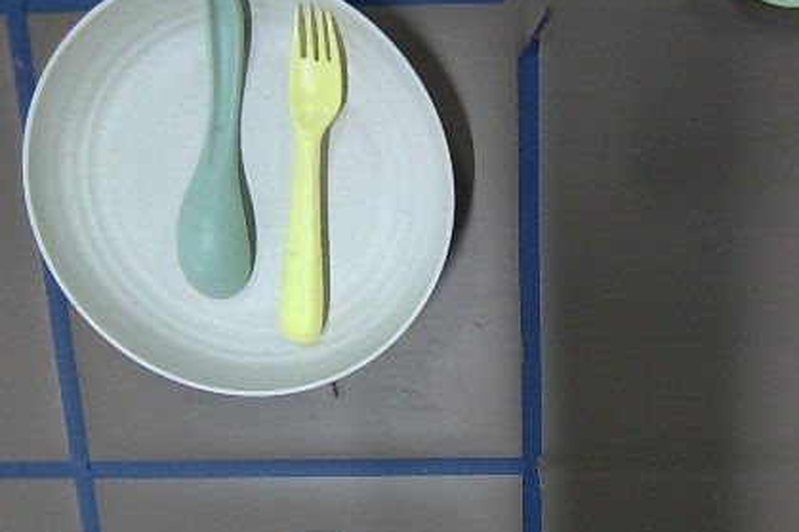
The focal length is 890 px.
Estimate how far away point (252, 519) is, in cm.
48.6
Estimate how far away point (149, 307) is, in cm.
45.4
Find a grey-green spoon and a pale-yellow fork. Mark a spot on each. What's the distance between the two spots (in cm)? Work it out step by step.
Grey-green spoon: pixel (218, 185), depth ≈ 43.0 cm
Pale-yellow fork: pixel (306, 195), depth ≈ 43.0 cm
Offset in the image plane ≈ 4.3 cm
Depth offset = 43.0 - 43.0 = 0.0 cm
Distance = sqrt(offset in the image plane^2 + depth offset^2) = sqrt(4.3^2 + 0.0^2) = 4.3 cm
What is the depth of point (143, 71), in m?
0.42
